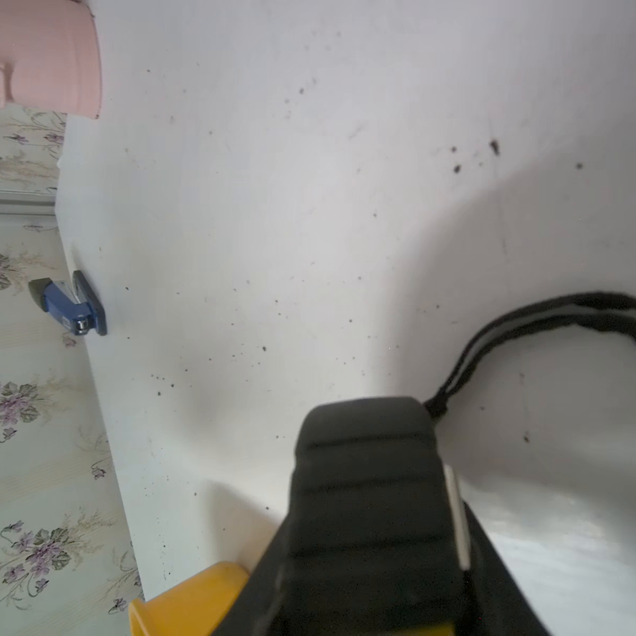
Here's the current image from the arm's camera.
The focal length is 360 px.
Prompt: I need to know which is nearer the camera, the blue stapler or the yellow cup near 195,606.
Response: The yellow cup.

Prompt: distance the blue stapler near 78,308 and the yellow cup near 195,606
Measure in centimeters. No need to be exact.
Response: Roughly 41cm.

